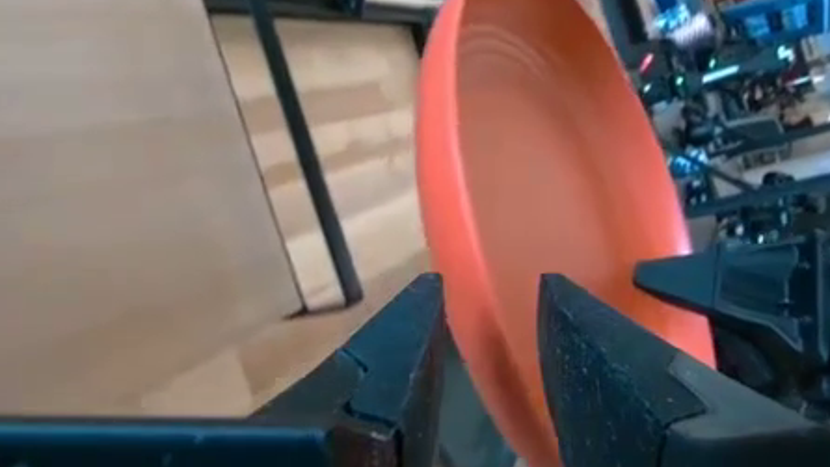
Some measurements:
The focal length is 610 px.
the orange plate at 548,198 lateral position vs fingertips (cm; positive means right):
3.1
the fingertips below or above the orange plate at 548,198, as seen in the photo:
below
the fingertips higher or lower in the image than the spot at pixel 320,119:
lower
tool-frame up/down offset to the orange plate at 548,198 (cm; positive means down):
2.6
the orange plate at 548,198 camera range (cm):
23.7
